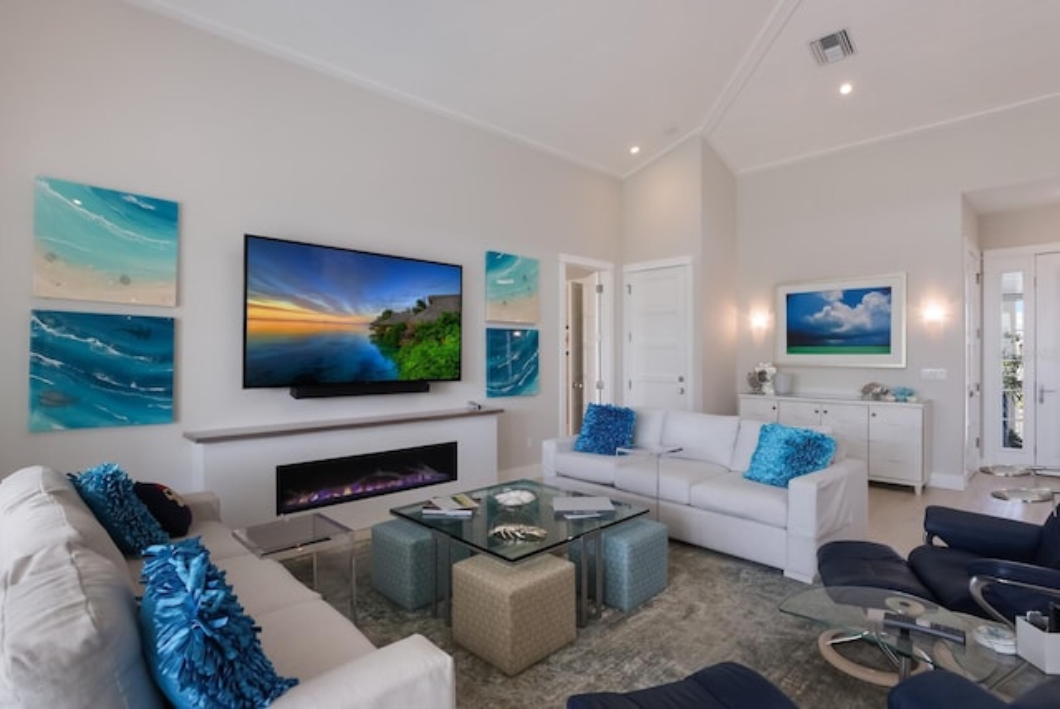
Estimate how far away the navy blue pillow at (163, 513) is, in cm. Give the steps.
Edge pixels: (141, 481), (183, 537)
Actual size: about 32.4 cm
Apparent size = sqrt((183 - 141)^2 + (537 - 481)^2) = 70 px
Focal length: about 550 px
Depth = focal length * actual size / apparent size = 550 * 32.4 / 70 = 254.6 cm
